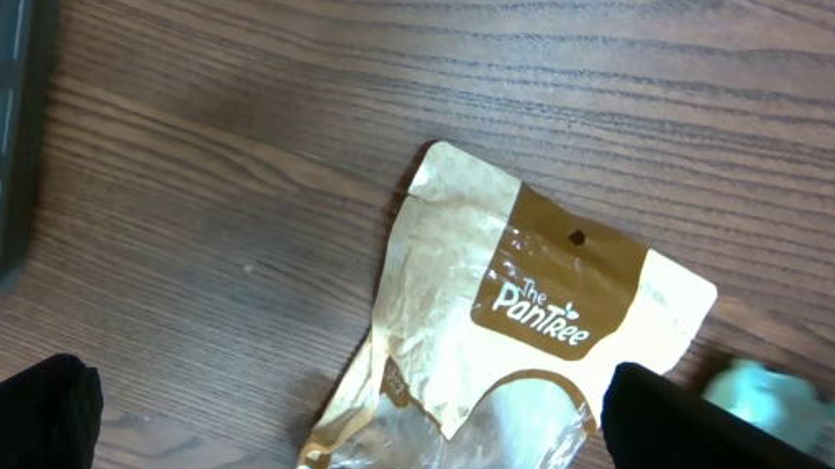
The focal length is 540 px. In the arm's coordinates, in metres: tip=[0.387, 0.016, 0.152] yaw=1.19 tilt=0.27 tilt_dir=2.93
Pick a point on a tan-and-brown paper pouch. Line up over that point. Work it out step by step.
Tan-and-brown paper pouch: pixel (527, 300)
Where the gripper would land: (357, 204)
Error right in the picture ≈ 0.073 m
Error up in the picture ≈ -0.034 m
Picture right, in the arm's axes = (cos(yaw), sin(yaw)) = (cos(1.19), sin(1.19)) = (0.372, 0.928)
Picture up, in the arm's axes = (-sin(yaw), cos(yaw)) = (-0.928, 0.372)
Move = error right · picture right + error up · picture up = 0.073 · (0.372, 0.928) + (-0.034) · (-0.928, 0.372) = (0.059, 0.055) m
New position = tip + move = (0.387, 0.016) + (0.059, 0.055) = (0.446, 0.071) m
Length of the move = √(0.059² + 0.055²) = 0.081 m
Lined up to begin with (within 0.02 m)? 0.081 ≥ 0.02, so no
